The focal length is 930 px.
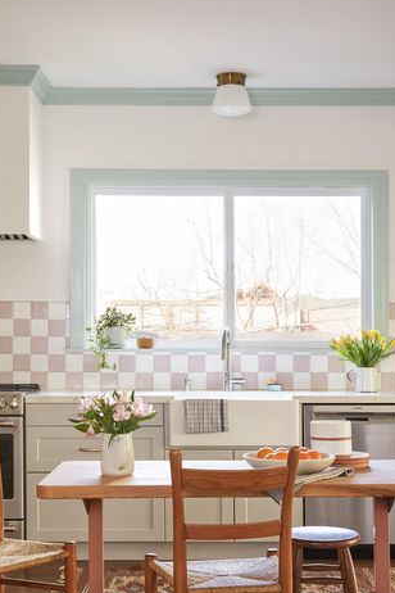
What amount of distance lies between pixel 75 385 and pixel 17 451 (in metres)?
0.73

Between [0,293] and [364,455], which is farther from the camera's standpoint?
[0,293]

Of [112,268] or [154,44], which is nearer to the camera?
[154,44]

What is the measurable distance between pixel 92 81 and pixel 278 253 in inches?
59.6

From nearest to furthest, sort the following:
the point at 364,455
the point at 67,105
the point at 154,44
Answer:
the point at 364,455 → the point at 154,44 → the point at 67,105

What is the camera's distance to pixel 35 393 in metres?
5.08

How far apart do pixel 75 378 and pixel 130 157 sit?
1371 mm

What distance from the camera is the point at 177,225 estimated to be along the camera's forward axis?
5.72 metres

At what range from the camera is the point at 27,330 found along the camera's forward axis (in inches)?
218

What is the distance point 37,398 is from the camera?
4948mm

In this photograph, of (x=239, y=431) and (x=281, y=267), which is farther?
(x=281, y=267)

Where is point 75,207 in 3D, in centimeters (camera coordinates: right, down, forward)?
(-74, -54, 558)

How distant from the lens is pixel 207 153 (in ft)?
18.5

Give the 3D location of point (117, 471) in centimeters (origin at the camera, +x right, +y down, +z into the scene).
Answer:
(-28, 60, 316)

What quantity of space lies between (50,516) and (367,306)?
2.29 meters

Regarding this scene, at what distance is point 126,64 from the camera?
5098mm

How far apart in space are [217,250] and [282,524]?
3.08m

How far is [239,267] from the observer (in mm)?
5709

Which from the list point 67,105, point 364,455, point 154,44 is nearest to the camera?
point 364,455

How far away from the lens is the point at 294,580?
348 centimetres

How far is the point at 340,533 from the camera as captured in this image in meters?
3.52

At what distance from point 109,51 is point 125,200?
42.6 inches

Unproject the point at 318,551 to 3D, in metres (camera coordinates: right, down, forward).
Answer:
(0.66, 1.39, 5.02)
